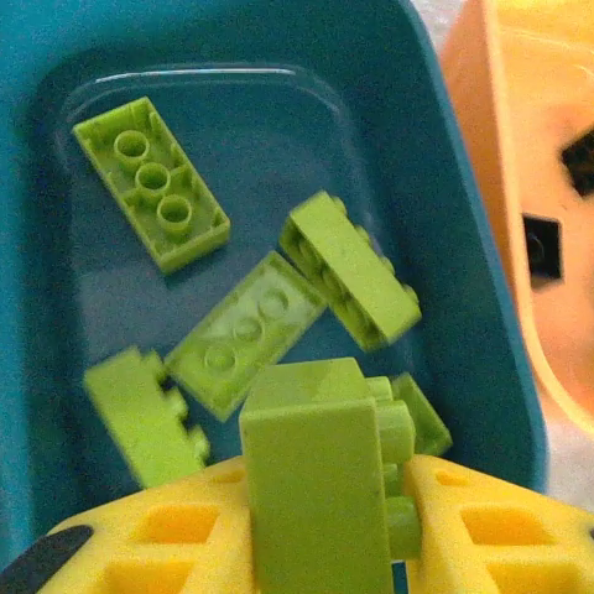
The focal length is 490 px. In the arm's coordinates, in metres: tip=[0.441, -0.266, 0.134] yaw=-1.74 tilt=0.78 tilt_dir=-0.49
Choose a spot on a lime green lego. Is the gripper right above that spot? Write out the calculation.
Lime green lego: pixel (139, 160)
Going straight down, the gripper lands at: (340, 478)
Offset right in the picture ≈ -0.056 m
Offset up in the picture ≈ 0.112 m
Picture right, in the arm's axes = (cos(yaw), sin(yaw)) = (cos(-1.74), sin(-1.74)) = (-0.168, -0.986)
Picture up, in the arm's axes = (-sin(yaw), cos(yaw)) = (0.986, -0.168)
Move = offset right · picture right + offset up · picture up = -0.056 · (-0.168, -0.986) + 0.112 · (0.986, -0.168) = (0.120, 0.036) m
Target = tip + move = (0.441, -0.266) + (0.120, 0.036) = (0.561, -0.230) m
Distance to move = √(0.120² + 0.036²) = 0.125 m
Lined up (within 0.02 m)? 0.125 ≥ 0.02, so no
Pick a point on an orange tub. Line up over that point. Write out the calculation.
Orange tub: pixel (535, 68)
Going straight down, the gripper lands at: (340, 478)
Offset right in the picture ≈ 0.150 m
Offset up in the picture ≈ 0.217 m
Picture right, in the arm's axes = (cos(yaw), sin(yaw)) = (cos(-1.74), sin(-1.74)) = (-0.168, -0.986)
Picture up, in the arm's axes = (-sin(yaw), cos(yaw)) = (0.986, -0.168)
Move = offset right · picture right + offset up · picture up = 0.150 · (-0.168, -0.986) + 0.217 · (0.986, -0.168) = (0.189, -0.184) m
Target = tip + move = (0.441, -0.266) + (0.189, -0.184) = (0.630, -0.450) m
Distance to move = √(0.189² + (-0.184)²) = 0.264 m
Lined up before moving (within 0.02 m)? 0.264 ≥ 0.02, so no
